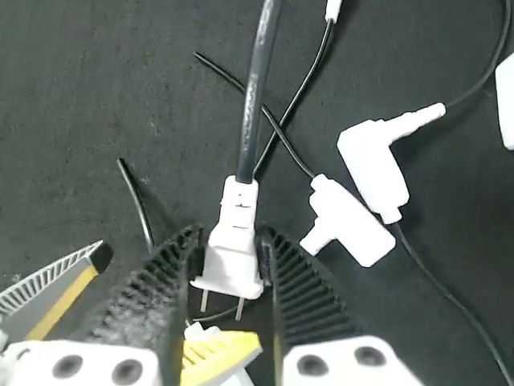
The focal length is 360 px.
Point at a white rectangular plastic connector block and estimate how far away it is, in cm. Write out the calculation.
Position in the image: (506, 68)
Opposite edges: (504, 60), (504, 145)
Span in the image = 145 - 60 = 85 px
Actual span ~ 4.9 cm
Depth = focal length * actual span / span in the image = 360 * 4.9 / 85 = 20.8 cm
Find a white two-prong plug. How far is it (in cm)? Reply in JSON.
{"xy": [230, 265], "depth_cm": 12.8}
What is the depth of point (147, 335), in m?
0.082
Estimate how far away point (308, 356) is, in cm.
7.7
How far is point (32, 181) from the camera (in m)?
0.289
